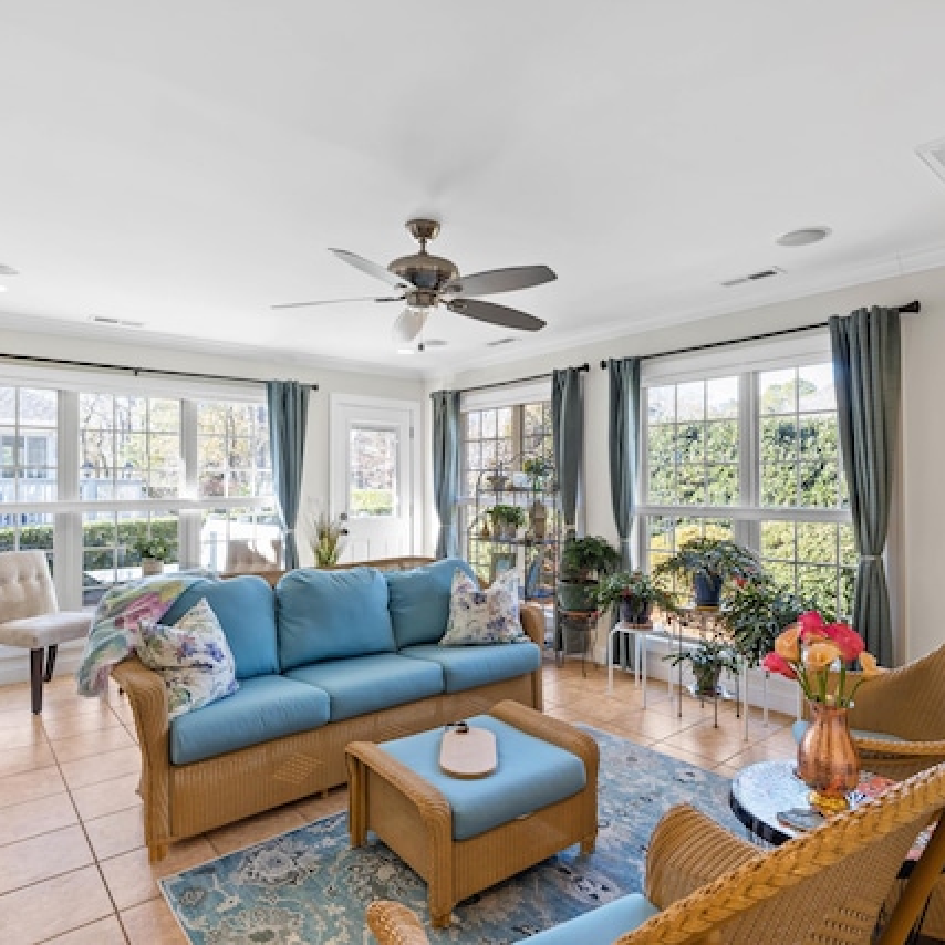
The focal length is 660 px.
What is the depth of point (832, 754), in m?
1.735
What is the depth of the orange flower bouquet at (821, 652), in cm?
174.7
